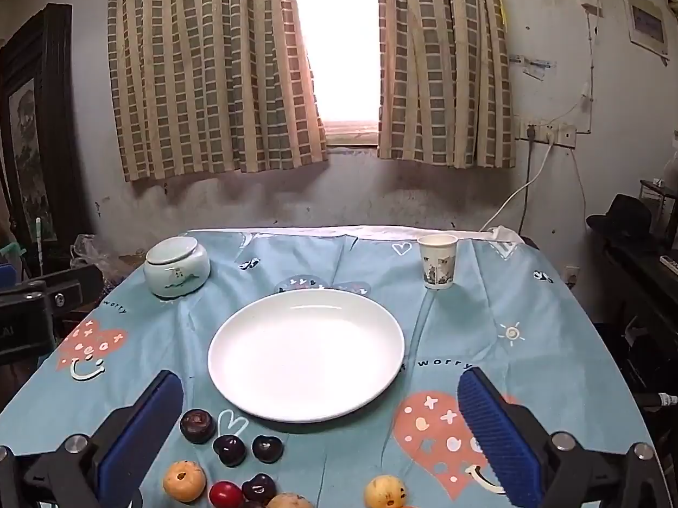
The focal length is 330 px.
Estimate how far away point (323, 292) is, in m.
0.530
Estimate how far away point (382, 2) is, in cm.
75.6
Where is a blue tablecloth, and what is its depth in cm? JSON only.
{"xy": [543, 312], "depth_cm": 44.2}
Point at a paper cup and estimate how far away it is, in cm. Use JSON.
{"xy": [437, 262], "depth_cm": 53.4}
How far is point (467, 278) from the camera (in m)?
0.568
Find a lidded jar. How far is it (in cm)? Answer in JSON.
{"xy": [176, 267], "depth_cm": 57.1}
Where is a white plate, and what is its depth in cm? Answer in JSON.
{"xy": [238, 383], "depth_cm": 40.1}
